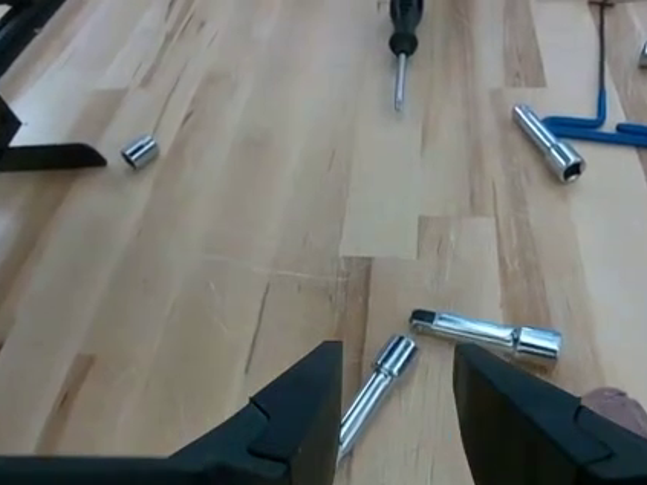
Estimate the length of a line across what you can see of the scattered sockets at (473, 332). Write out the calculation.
True span ≈ 7.2 cm
Opposite edges: (408, 322), (561, 347)
Span in the image = sqrt((561 - 408)^2 + (347 - 322)^2) = 155 px
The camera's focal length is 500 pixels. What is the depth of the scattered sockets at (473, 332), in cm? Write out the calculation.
Distance from the camera = focal length * true span / span in the image = 500 * 7.2 / 155 = 23.2 cm
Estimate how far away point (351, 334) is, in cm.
25.2
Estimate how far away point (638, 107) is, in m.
0.331
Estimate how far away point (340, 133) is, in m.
0.342
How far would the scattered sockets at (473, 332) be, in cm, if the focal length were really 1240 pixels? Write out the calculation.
Distance from the camera = focal length * true span / span in the image = 1240 * 7.2 / 155 = 57.6 cm
